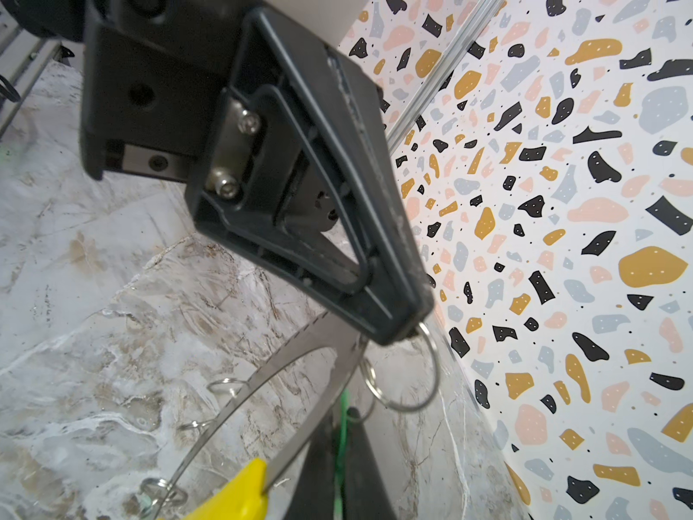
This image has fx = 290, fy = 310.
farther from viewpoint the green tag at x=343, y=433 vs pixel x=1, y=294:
pixel x=1, y=294
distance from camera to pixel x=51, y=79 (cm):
43.9
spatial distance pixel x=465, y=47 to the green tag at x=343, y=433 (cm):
87.1
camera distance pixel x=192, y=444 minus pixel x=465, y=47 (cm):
-42.7
